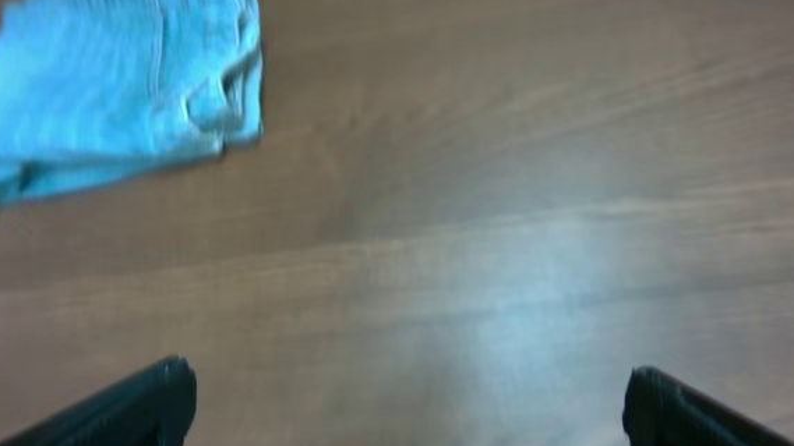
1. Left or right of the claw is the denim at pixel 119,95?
left
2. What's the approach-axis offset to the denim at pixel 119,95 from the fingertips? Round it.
roughly 14 inches
